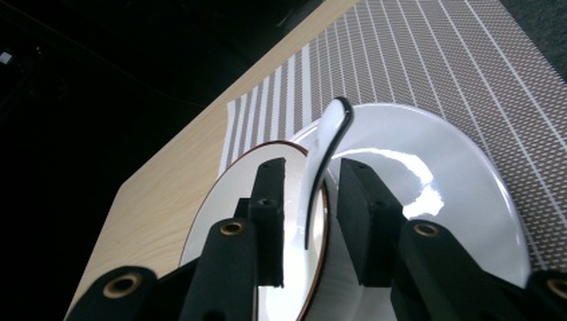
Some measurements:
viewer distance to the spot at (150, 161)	637 mm
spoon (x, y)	(321, 163)
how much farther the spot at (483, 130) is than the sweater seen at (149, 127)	Can't see any sweater
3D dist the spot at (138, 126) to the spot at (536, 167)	1604 mm
